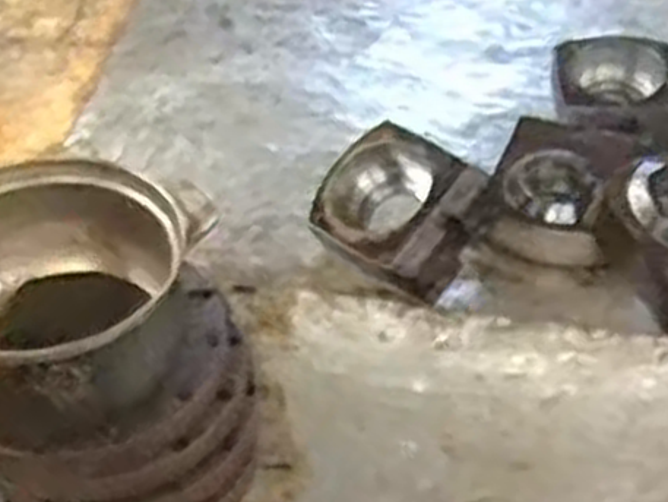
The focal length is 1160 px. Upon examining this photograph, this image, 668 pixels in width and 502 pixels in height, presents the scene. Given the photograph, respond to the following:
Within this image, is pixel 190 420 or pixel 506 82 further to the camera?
pixel 506 82

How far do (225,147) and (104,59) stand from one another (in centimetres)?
33.5

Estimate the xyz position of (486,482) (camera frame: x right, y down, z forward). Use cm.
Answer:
(15.2, 23.1, 116.4)

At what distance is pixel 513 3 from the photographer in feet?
6.419

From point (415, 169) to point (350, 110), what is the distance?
10.68 inches

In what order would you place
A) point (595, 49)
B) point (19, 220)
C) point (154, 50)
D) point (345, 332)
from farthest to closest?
point (154, 50), point (595, 49), point (345, 332), point (19, 220)

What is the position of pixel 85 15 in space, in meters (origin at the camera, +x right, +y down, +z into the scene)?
(-0.414, -0.392, 1.944)

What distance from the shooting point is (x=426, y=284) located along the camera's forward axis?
1.336 metres

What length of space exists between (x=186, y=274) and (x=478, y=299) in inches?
15.82

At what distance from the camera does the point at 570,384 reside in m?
1.210

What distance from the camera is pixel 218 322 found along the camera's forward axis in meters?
1.088

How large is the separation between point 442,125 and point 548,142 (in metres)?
0.224

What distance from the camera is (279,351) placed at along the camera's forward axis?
1.239m

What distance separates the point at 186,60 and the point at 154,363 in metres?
0.919

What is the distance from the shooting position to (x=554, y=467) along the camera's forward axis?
3.834 ft

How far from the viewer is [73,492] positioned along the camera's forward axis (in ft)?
3.327

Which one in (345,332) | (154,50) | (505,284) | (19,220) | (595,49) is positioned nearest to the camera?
(19,220)

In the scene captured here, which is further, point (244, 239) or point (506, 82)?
point (506, 82)

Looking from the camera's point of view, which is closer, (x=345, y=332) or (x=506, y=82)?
(x=345, y=332)

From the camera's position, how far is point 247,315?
124.5cm

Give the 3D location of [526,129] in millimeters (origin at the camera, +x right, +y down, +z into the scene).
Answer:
(251, -158, 1500)

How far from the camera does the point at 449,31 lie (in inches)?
74.23

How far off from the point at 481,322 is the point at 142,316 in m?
0.414
